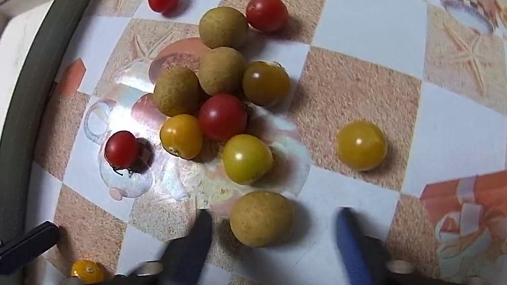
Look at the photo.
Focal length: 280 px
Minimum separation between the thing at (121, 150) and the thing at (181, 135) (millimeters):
18
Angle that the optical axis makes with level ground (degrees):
73
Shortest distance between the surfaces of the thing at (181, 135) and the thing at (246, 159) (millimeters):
12
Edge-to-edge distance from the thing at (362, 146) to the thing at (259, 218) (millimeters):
29
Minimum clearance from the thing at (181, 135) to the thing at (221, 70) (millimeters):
14
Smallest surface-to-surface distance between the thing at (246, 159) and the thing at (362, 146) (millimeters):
29
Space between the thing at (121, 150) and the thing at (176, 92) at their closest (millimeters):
21
